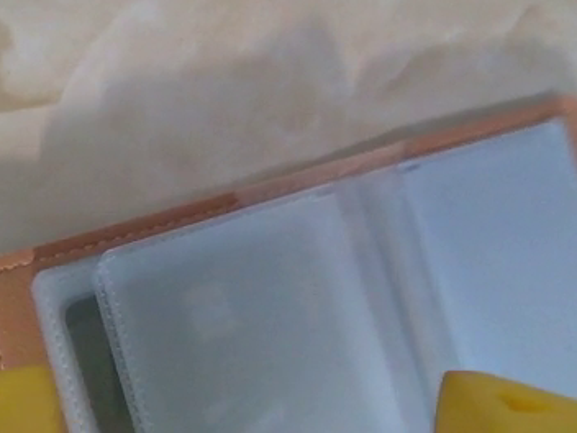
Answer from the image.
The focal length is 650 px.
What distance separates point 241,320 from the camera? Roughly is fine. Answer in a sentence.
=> In camera coordinates, point 241,320 has a depth of 131 mm.
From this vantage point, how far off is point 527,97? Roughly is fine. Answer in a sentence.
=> Seen from the camera, point 527,97 lies at a depth of 178 mm.
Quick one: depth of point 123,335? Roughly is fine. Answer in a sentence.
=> The estimated depth of point 123,335 from the camera is 123 mm.
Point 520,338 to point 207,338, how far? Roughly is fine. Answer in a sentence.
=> From point 520,338 to point 207,338 it is 77 mm.
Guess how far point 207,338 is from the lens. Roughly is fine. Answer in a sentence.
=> Measured from the camera, point 207,338 is 128 mm away.
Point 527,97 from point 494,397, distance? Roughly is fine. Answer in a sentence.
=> The actual distance between point 527,97 and point 494,397 is close to 116 mm.
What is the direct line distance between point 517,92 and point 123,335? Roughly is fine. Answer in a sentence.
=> The estimated distance from point 123,335 to point 517,92 is 121 mm.
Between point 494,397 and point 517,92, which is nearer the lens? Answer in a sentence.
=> Between point 517,92 and point 494,397, the one more in the foreground is point 494,397.
